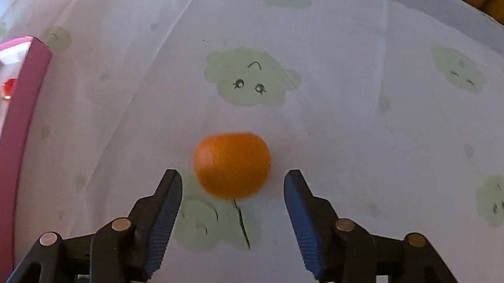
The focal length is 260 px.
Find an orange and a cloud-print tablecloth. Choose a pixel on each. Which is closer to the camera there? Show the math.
Orange: at (232, 165), depth ~ 12.2 cm
Cloud-print tablecloth: at (342, 75), depth ~ 16.7 cm
Compare the depths: 12.2 < 16.7
Answer: orange
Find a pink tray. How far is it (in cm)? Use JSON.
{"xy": [26, 108], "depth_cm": 17.5}
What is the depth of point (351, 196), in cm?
13.7
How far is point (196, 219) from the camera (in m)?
0.143
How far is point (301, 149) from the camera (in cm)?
15.2
